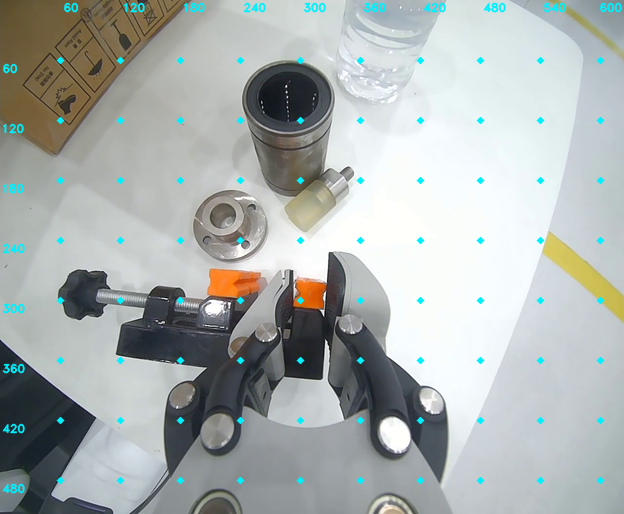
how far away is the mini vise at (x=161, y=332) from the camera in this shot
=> around 4.3 inches
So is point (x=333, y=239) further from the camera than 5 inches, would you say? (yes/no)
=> yes
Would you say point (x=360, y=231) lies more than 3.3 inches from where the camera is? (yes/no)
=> yes
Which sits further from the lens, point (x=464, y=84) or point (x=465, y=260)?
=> point (x=464, y=84)
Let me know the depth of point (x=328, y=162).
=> around 8.0 inches
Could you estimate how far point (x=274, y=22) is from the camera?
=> around 9.0 inches
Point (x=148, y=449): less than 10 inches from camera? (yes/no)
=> yes
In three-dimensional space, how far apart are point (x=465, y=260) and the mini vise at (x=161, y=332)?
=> around 8.6 inches
